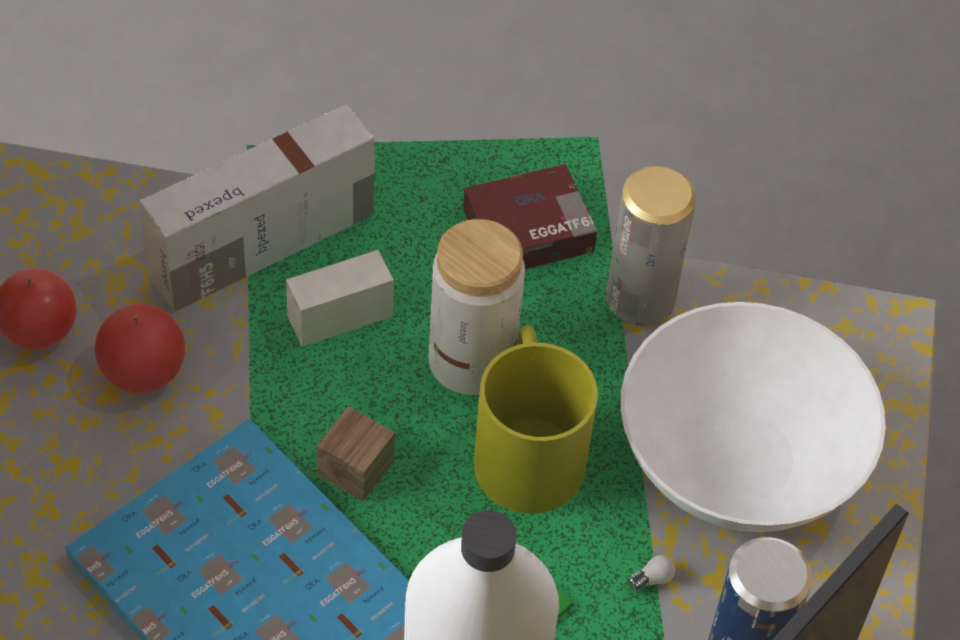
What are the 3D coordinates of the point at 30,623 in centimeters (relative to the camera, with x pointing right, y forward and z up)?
(-30.6, 149.9, -20.7)

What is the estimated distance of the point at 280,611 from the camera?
1495mm

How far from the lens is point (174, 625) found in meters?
1.485

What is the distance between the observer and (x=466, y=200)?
67.09 inches

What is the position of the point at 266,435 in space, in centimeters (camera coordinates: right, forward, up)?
(-15.5, 159.5, -8.4)

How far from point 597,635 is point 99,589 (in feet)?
1.124

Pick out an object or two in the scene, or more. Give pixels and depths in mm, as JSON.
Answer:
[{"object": "box", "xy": [258, 207], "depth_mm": 1618}, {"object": "block", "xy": [339, 298], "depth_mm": 1612}]

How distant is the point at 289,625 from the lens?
1.489m

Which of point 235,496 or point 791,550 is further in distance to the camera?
point 235,496

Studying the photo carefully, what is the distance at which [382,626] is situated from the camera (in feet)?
4.895

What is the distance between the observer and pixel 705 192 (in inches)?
106.24

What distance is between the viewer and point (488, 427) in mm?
1509

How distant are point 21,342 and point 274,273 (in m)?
0.200

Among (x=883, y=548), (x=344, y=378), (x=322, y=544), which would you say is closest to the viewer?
(x=883, y=548)

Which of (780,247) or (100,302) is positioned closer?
(100,302)

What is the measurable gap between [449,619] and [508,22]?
1710mm

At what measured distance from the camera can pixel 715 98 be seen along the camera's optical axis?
2.788 m

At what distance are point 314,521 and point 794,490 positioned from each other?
0.345m
